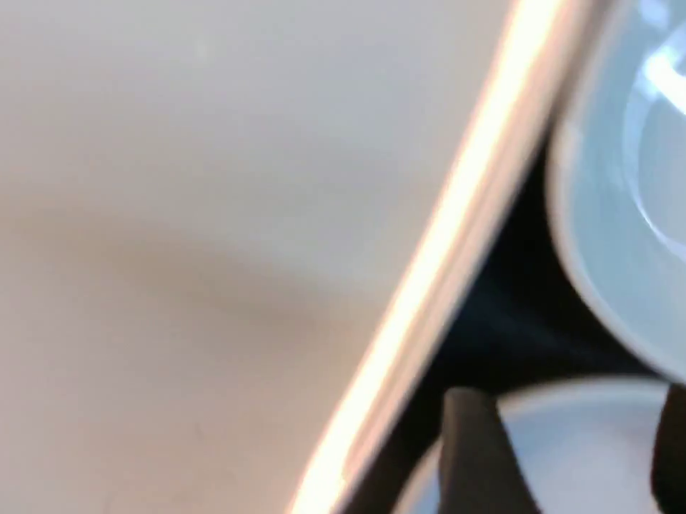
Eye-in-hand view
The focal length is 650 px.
pixel 197,352 z-depth: 19 cm
lens-to-pixel 639,171 distance: 20 cm
straight-line distance pixel 387,66 to pixel 197,352: 10 cm
range pixel 572,380 to pixel 430,243: 7 cm
depth to pixel 387,66: 18 cm
distance camera to pixel 131,358: 19 cm
measured depth of pixel 527,263: 20 cm
